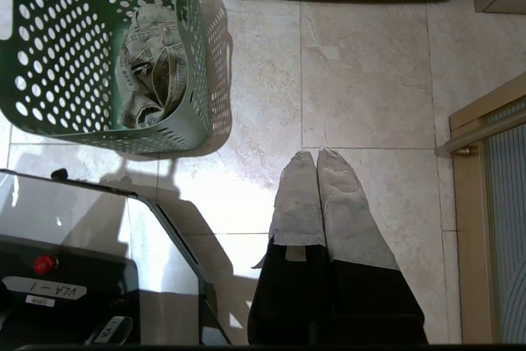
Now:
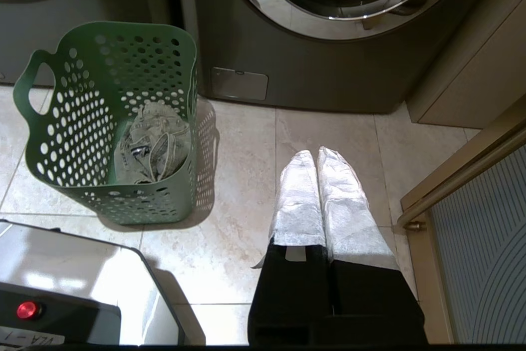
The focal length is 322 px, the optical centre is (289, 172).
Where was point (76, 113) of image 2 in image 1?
[53, 29]
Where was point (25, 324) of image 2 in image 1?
[46, 276]
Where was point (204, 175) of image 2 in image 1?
[219, 93]
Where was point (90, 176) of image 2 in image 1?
[90, 104]
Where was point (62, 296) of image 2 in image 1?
[76, 250]
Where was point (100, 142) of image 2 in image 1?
[94, 60]
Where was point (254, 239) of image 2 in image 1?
[278, 166]
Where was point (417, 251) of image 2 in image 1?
[462, 177]
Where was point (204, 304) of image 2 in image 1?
[229, 234]
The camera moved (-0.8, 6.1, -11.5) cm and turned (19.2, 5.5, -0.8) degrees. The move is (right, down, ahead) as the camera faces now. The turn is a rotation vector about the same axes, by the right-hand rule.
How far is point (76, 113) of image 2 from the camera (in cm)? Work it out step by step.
Same point in image 1: (53, 29)
Lens distortion: small
Without the rotation = (53, 29) rotated by (-19.2, -5.5, 0.8) degrees = (28, 136)
Parallax in x = 28 − 76 = -48 px
Pixels from centre = 28 − 289 = -261 px
Depth = (focal length × move right − pixels from centre × move ahead) ÷ parallax = (322 × (-0.8) − (-261) × (-11.5)) ÷ (-48) = (-257.6 − 3001.5) ÷ (-48) = -3259.1 ÷ (-48) = 67.9 cm
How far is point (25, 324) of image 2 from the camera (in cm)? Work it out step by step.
Same point in image 1: (46, 276)
Lens distortion: small
Without the rotation = (46, 276) rotated by (-19.2, -5.5, 0.8) degrees = (-68, 429)
Parallax in y = 429 − 324 = 105 px
Pixels from centre = 429 − 172 = 257 px
Depth = (focal length × move down − pixels from centre × move ahead) ÷ parallax = (322 × 6.1 − 257 × (-11.5)) ÷ 105 = (1964.2 − (-2955.5)) ÷ 105 = 4919.7 ÷ 105 = 46.9 cm
